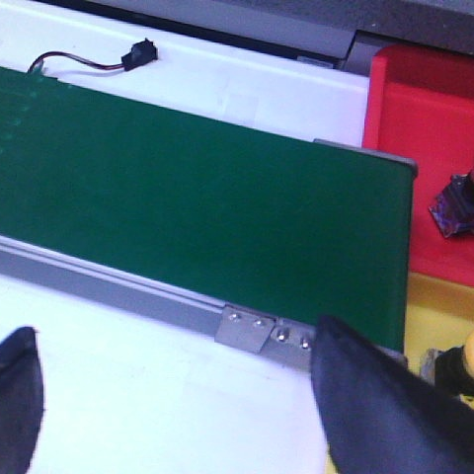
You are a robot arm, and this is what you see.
whats the distance to the yellow button near (x=468, y=360) from the gripper fingers
(Unit: centimeters) About 25.0 cm
Report the distance the yellow tray near (x=433, y=302) lies ahead of the fingertips along the gripper's heading. (Unit: centimeters) About 23.4 cm
Are my fingertips within 10 cm of the green belt near (x=155, y=188)? No
Relative to my gripper, is the yellow tray near (x=433, y=302) on the left or the right? Right
